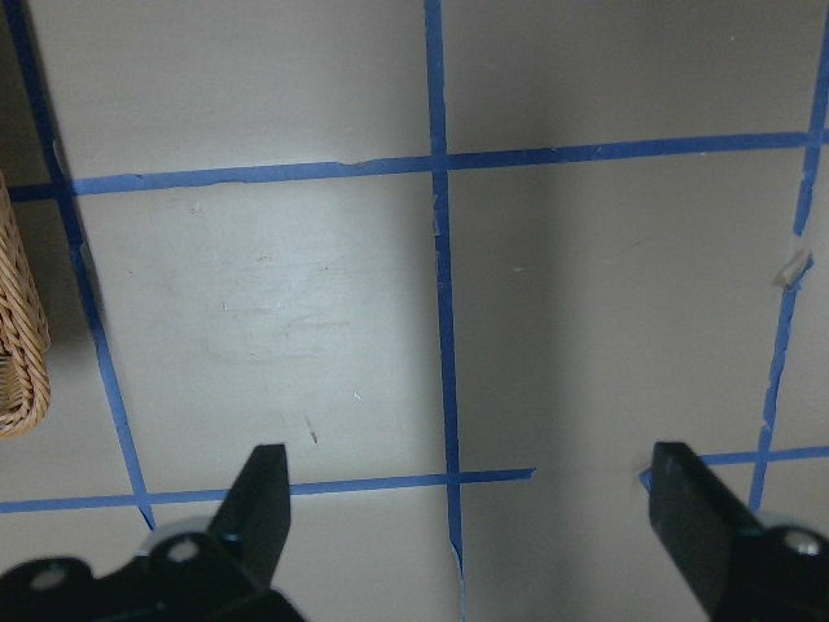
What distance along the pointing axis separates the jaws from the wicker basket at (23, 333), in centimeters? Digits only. 17.5
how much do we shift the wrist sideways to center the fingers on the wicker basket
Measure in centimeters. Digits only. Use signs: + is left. +24.1
